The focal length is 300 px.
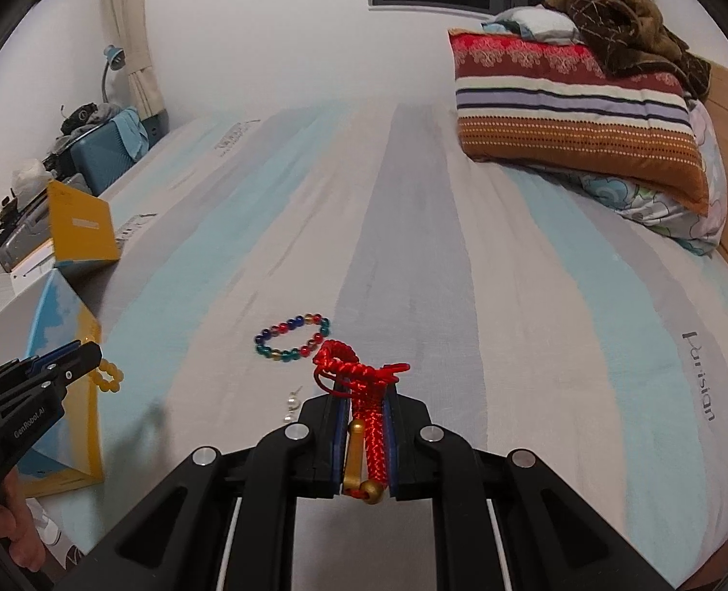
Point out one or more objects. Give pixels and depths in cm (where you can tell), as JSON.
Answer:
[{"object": "red braided cord bracelet", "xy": [360, 374]}, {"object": "multicoloured bead bracelet", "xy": [293, 339]}, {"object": "pearl earring", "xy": [292, 406], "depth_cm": 23.3}]

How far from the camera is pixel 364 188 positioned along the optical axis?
0.519m

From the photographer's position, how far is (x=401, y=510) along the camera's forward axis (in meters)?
0.173

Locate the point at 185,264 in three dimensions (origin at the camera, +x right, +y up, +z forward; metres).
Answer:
(-0.267, 0.048, 0.386)

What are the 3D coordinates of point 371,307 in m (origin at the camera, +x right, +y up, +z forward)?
(0.008, -0.012, 0.310)

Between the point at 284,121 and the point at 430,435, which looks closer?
the point at 430,435

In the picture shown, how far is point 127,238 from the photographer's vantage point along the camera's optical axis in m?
0.472

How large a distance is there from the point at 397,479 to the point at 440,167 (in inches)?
25.16

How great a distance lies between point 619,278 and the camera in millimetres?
324

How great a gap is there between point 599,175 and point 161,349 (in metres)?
0.865

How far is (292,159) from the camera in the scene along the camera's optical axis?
65.0 centimetres

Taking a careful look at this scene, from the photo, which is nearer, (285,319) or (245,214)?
(285,319)

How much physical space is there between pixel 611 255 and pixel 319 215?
1.613 ft

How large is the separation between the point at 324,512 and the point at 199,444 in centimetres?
12.3

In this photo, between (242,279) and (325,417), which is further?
(242,279)

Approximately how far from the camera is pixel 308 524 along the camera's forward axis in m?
0.167

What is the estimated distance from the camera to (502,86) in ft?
1.683

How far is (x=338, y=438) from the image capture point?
7.6 cm
